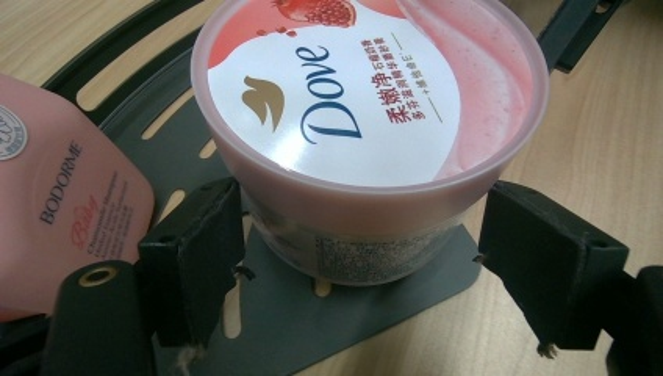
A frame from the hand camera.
In this picture, how far from the camera is the tub at (368, 118) (inches)? Answer in JSON. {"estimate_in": 3}
Depth-wise, which is further back, the pink bottle at (63, 212) or the point at (196, 90)? Answer in JSON. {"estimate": "pink bottle at (63, 212)"}
how far the pink bottle at (63, 212) from the tub at (368, 118)
(Unit: inches) Answer in JSON. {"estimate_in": 4}
Would you say the point at (571, 260) sits under 1 inch away from the camera? Answer in JSON. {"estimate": false}
Between the point at (587, 168) and the point at (571, 260), what's the distance (inches)? Answer in JSON. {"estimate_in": 5}
ok so the point at (465, 339) and the point at (232, 61), which one is further away from the camera in this shot
Answer in JSON. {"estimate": "point at (465, 339)"}
Is it more than 20 inches from the camera to the point at (587, 168)? Answer in JSON. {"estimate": false}
